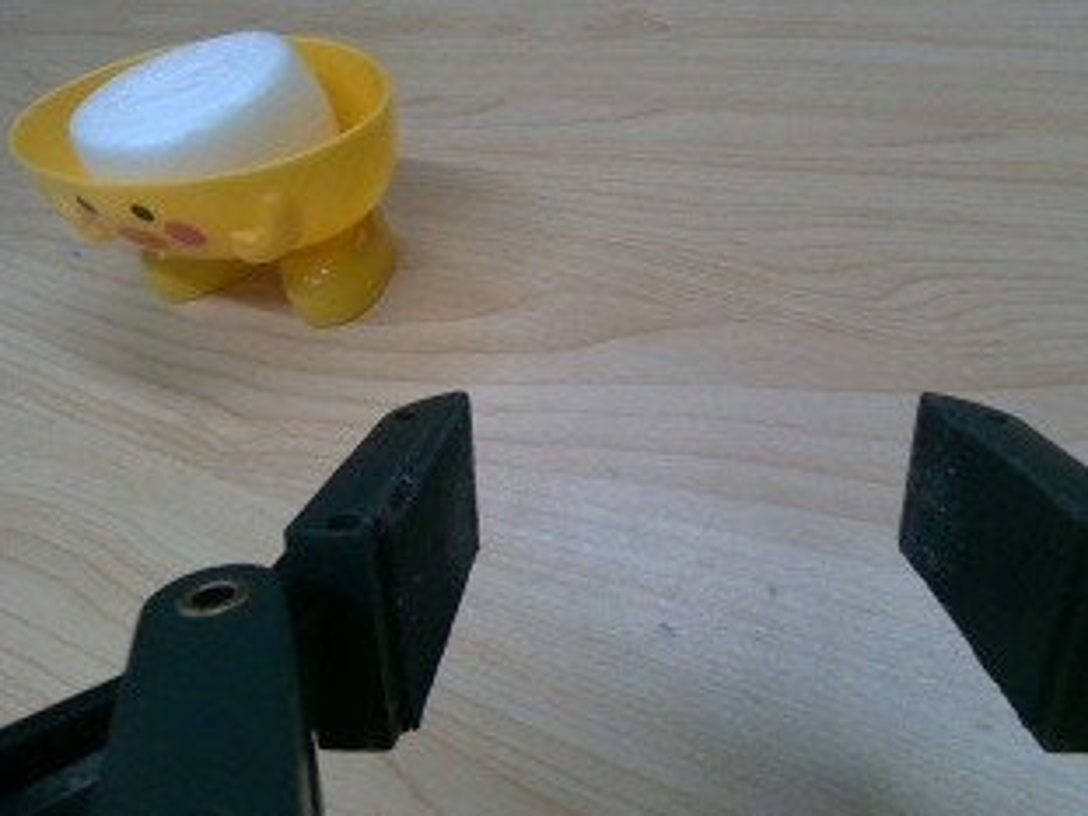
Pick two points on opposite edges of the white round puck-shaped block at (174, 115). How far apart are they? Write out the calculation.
Actual span ≈ 6.2 cm
Edge pixels: (76, 141), (317, 80)
Apparent span = sqrt((317 - 76)^2 + (141 - 80)^2) = 249 px
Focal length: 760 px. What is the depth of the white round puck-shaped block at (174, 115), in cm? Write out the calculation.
Distance = focal length * actual span / apparent span = 760 * 6.2 / 249 = 18.9 cm
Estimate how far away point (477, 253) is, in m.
0.237
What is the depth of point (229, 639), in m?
0.062
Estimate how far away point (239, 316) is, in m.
0.237
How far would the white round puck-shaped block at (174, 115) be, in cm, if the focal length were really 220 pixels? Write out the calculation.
Distance = focal length * actual span / apparent span = 220 * 6.2 / 249 = 5.5 cm
